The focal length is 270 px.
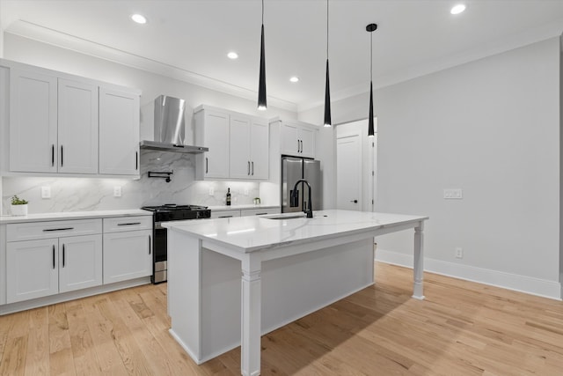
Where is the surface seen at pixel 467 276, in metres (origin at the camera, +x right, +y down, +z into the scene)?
(2.35, 1.12, 3.43)

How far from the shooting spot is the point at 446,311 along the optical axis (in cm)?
256

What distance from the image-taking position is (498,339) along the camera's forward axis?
2078mm

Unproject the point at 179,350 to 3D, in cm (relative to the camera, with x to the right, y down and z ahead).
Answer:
(-71, 113, 191)

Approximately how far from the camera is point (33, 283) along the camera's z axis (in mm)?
2545

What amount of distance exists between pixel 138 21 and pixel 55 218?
2.13 metres

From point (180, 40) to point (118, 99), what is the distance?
1.02m

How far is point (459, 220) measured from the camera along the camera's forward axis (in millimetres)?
3498

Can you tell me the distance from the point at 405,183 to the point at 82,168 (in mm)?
4137

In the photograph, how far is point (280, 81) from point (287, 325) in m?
3.59

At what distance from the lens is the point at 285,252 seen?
155cm

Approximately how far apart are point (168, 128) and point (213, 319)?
8.84 feet

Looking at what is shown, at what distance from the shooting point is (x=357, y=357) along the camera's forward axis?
1854 millimetres

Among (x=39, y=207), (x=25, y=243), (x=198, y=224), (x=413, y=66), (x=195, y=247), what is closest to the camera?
(x=195, y=247)

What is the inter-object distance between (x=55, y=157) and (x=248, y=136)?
253cm

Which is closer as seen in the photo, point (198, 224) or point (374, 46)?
point (198, 224)

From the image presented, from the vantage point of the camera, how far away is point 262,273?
209 centimetres

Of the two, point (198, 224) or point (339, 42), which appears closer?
point (198, 224)

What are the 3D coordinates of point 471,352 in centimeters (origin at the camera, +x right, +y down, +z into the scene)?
(133, 115, 191)

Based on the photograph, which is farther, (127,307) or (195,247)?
(127,307)

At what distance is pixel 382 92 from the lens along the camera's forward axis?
4.26 meters

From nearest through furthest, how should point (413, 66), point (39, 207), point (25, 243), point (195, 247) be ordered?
point (195, 247), point (25, 243), point (39, 207), point (413, 66)

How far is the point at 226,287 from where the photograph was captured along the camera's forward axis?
1.87m
